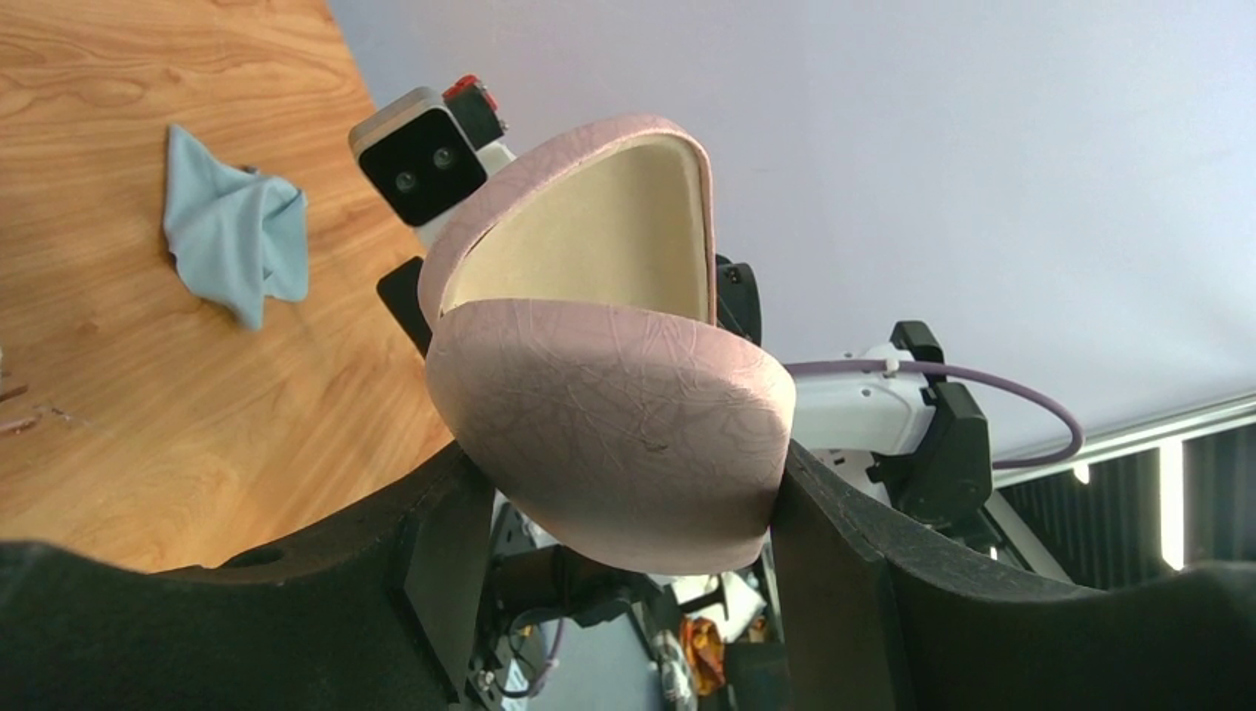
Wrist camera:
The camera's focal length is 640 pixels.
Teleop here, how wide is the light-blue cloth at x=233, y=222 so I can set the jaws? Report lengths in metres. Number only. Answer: 0.091
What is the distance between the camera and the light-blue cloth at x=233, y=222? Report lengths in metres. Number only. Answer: 0.360
